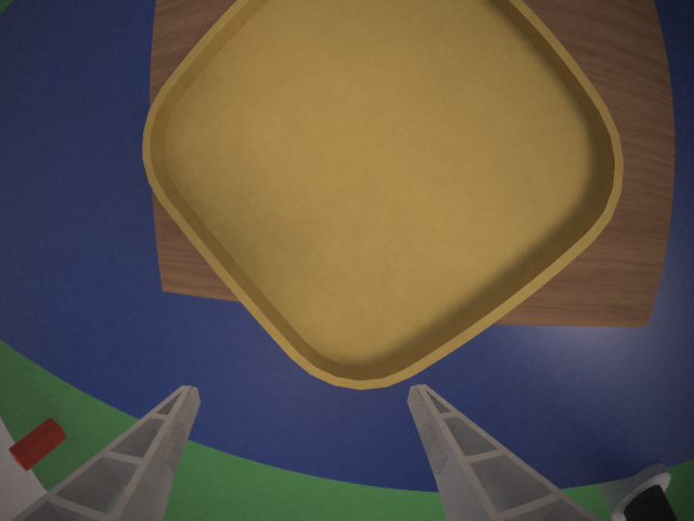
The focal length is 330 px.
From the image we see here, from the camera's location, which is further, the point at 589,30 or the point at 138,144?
the point at 138,144

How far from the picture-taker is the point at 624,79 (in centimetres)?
14.9

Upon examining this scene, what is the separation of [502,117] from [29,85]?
18.52 inches

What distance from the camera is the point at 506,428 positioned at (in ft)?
0.751

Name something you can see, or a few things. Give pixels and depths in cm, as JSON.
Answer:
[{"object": "tray", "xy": [382, 172], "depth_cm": 19.2}]

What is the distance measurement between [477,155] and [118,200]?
27.5cm

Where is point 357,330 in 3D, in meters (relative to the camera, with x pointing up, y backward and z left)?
(-0.047, -0.221, -0.007)

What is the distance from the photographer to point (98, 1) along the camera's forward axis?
180 mm

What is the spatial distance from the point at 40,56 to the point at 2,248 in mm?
279

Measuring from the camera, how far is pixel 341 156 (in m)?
0.193

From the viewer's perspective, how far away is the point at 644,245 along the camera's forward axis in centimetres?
17.5

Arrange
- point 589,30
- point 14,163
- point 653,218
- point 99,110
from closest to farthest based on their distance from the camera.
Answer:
point 589,30 < point 653,218 < point 99,110 < point 14,163

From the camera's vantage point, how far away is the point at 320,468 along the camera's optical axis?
0.885 ft

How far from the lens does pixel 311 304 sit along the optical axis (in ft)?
0.727

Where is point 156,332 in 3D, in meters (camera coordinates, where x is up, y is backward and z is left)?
(-0.066, -0.258, 0.170)

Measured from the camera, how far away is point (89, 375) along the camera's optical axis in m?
0.302

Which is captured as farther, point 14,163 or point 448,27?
point 14,163

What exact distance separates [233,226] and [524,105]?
20.5 cm
